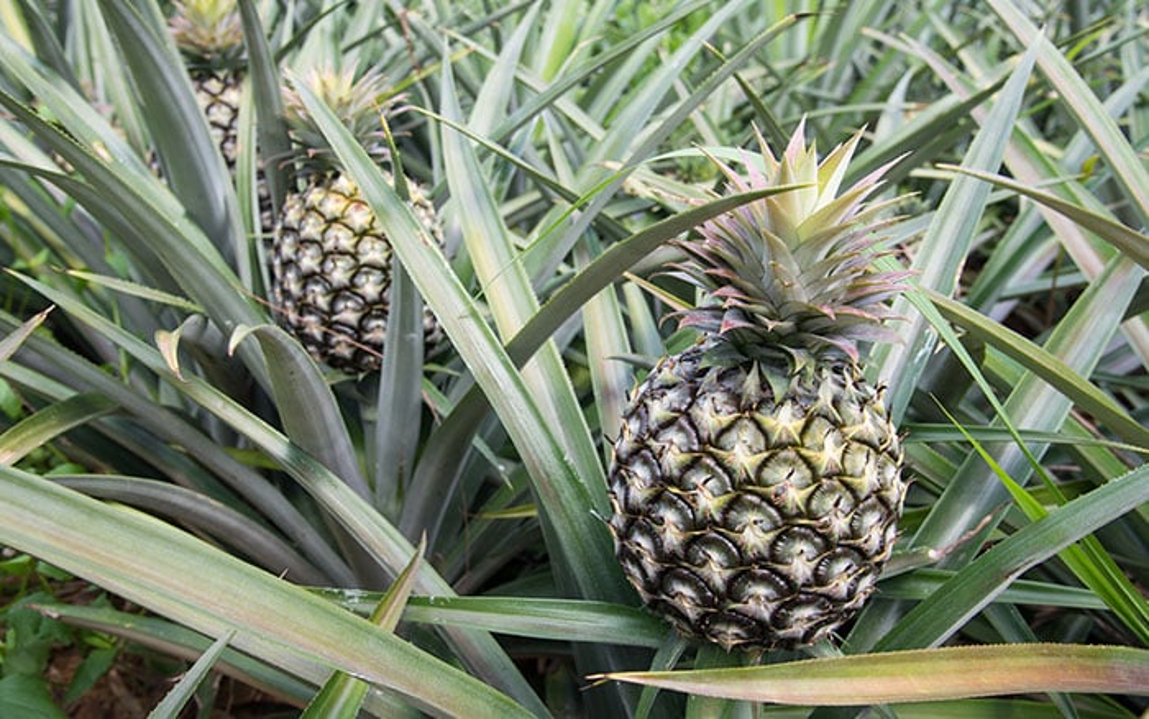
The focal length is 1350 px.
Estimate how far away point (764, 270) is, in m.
0.577
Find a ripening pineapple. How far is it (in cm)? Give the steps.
Position in the image: (767, 422)
Edges: (727, 649), (801, 132)
Span in the image = √((801 - 727)² + (649 - 132)²) = 522 px
Physical span ≈ 22.4 cm
Depth = focal length × physical span / span in the image = 1350 × 22.4 / 522 = 57.9 cm
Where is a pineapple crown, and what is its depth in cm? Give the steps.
Position in the image: (793, 260)
Edges: (752, 357), (857, 133)
Span in the image = √((857 - 752)² + (357 - 133)²) = 247 px
Physical span ≈ 10.5 cm
Depth = focal length × physical span / span in the image = 1350 × 10.5 / 247 = 57.4 cm
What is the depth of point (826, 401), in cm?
57.8
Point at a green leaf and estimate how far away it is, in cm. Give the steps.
Position in the image: (485, 365)
Edges: (307, 89), (622, 596)
Span in the image = √((622 - 307)² + (596 - 89)²) = 597 px
Physical span ≈ 28.1 cm
Depth = focal length × physical span / span in the image = 1350 × 28.1 / 597 = 63.5 cm
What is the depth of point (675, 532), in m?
0.580
